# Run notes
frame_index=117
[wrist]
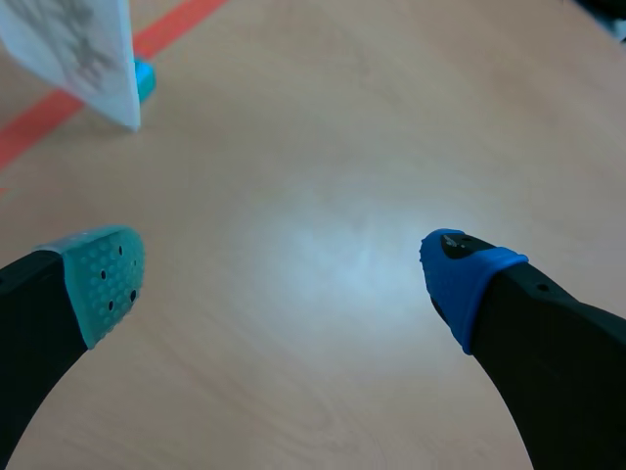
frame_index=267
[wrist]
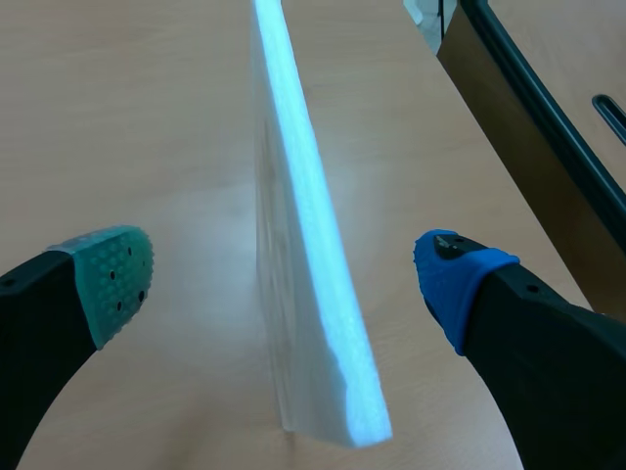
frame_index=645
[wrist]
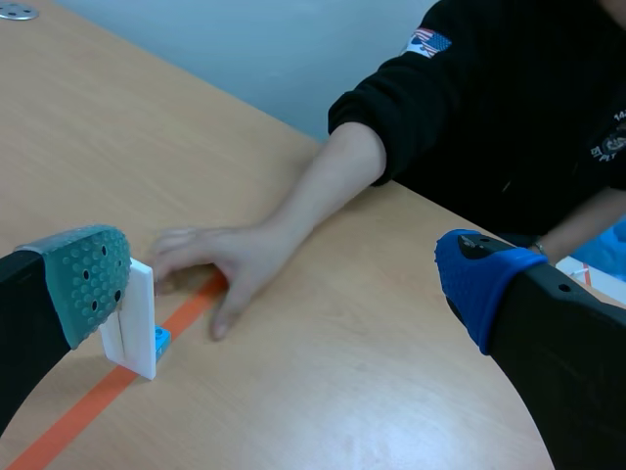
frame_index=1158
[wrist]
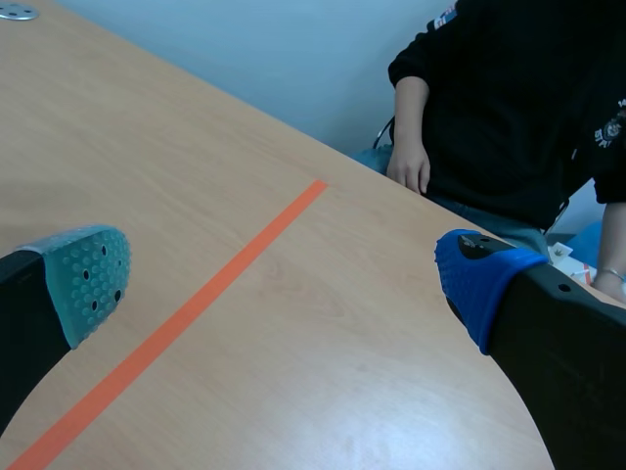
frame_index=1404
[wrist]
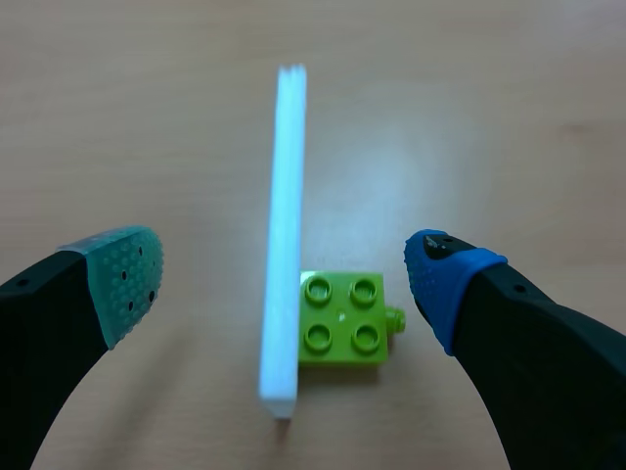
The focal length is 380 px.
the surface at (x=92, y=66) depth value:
21 centimeters
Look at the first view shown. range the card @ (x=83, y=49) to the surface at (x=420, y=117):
24 centimeters
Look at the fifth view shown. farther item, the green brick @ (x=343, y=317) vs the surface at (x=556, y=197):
the surface at (x=556, y=197)
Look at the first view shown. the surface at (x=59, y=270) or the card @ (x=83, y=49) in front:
the surface at (x=59, y=270)
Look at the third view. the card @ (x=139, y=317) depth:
28 centimeters
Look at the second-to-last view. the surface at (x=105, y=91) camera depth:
60 centimeters
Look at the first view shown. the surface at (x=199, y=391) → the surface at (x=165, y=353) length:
3 centimeters
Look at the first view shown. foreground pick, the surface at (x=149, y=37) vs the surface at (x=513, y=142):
the surface at (x=149, y=37)
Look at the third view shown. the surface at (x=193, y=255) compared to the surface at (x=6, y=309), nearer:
the surface at (x=6, y=309)
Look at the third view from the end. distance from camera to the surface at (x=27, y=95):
55 centimeters
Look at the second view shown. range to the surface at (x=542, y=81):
35 centimeters
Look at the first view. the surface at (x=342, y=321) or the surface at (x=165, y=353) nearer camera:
the surface at (x=165, y=353)
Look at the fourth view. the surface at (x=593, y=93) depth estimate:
66 centimeters
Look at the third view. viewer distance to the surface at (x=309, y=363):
38 centimeters
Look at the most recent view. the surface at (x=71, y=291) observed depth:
9 centimeters
